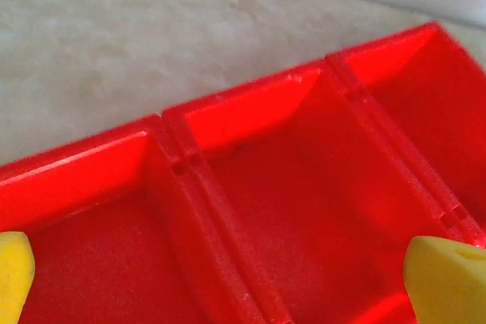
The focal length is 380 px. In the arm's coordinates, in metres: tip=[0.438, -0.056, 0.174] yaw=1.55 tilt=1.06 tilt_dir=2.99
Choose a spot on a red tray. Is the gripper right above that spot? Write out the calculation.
Red tray: at (252, 216)
Spot straight below the gripper: (156, 318)
Gap right in the picture ≈ 0.061 m
Gap up in the picture ≈ 0.065 m
Picture right, in the arm's axes = (cos(yaw), sin(yaw)) = (cos(1.55), sin(1.55)) = (0.021, 1.000)
Picture up, in the arm's axes = (-sin(yaw), cos(yaw)) = (-1.000, 0.021)
Move = gap right · picture right + gap up · picture up = 0.061 · (0.021, 1.000) + 0.065 · (-1.000, 0.021) = (-0.064, 0.062) m
New position = tip + move = (0.438, -0.056) + (-0.064, 0.062) = (0.374, 0.006) m
Distance to move = √((-0.064)² + 0.062²) = 0.089 m
Lined up (within 0.02 m)? 0.089 ≥ 0.02, so no
